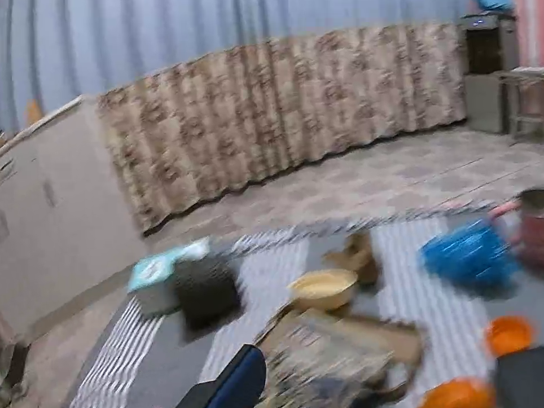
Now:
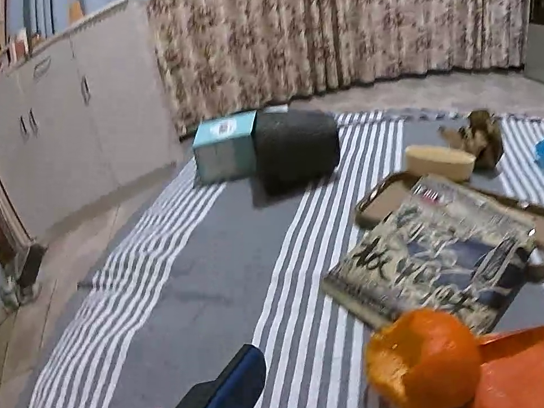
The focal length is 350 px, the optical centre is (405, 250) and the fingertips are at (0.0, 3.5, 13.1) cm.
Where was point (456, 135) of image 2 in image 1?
[343, 255]
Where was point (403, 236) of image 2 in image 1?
[278, 375]
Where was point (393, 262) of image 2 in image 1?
[269, 398]
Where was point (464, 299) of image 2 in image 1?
out of view
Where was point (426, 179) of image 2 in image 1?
[304, 314]
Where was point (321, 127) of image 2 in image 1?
[224, 270]
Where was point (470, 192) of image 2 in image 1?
[339, 323]
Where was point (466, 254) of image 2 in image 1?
[325, 387]
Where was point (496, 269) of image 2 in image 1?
[347, 399]
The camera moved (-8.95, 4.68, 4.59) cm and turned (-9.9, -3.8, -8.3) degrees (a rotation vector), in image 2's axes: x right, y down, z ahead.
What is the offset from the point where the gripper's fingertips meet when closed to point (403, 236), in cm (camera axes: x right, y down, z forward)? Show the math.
Same point in image 1: (278, 375)
Lens distortion: too large to triangulate
Depth by eye ≈ 21.1 cm
Right of the camera = (x − centre x) × depth ÷ focal length = (403 − 405) × 21.1 ÷ 350 = -0.1 cm
Down from the camera = (y − centre y) × depth ÷ focal length = (236 − 250) × 21.1 ÷ 350 = -0.8 cm
Offset = (right, down, depth) − fingertips = (-0.1, -0.8, 21.1) − (0.0, 3.5, 13.1) = (-0.1, -4.3, 8.0) cm
Would closing now pinch that exact spot? no
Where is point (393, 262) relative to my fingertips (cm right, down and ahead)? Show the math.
Same point in image 1: (269, 398)
Lens distortion: too large to triangulate
Depth by eye ≈ 20.1 cm
Right of the camera = (x − centre x) × depth ÷ focal length = (393 − 405) × 20.1 ÷ 350 = -0.7 cm
Down from the camera = (y − centre y) × depth ÷ focal length = (262 − 250) × 20.1 ÷ 350 = 0.7 cm
Offset = (right, down, depth) − fingertips = (-0.7, 0.7, 20.1) − (0.0, 3.5, 13.1) = (-0.7, -2.8, 7.0) cm
Would closing now pinch that exact spot? no
